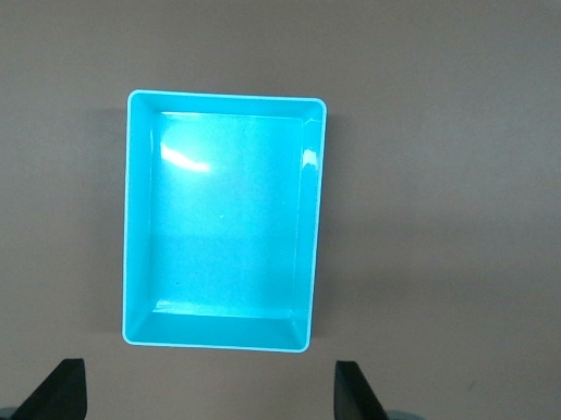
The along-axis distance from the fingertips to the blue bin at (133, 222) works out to 39 cm.
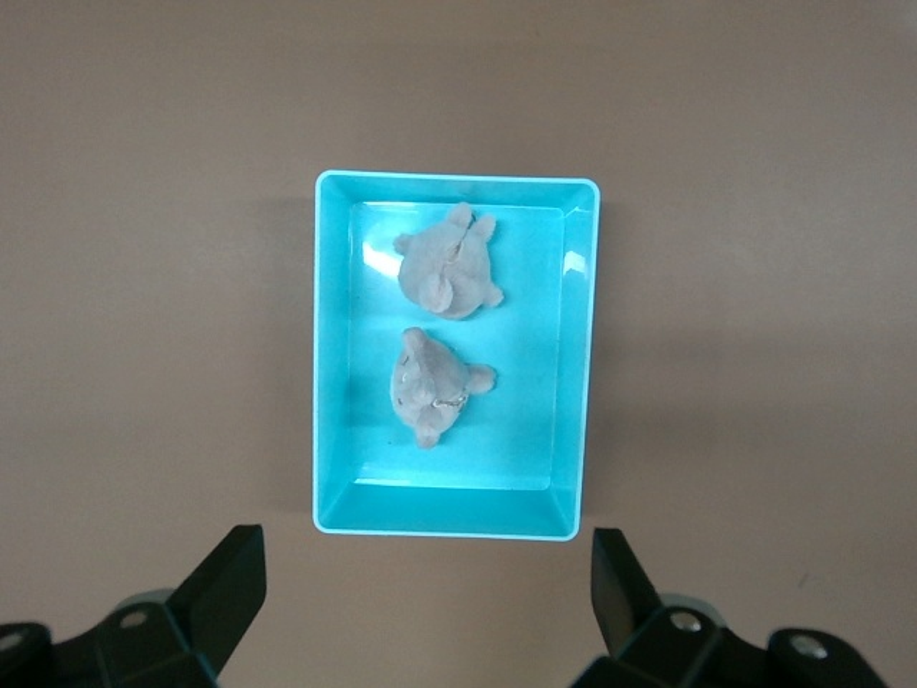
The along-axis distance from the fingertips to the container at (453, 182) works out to 33 cm.
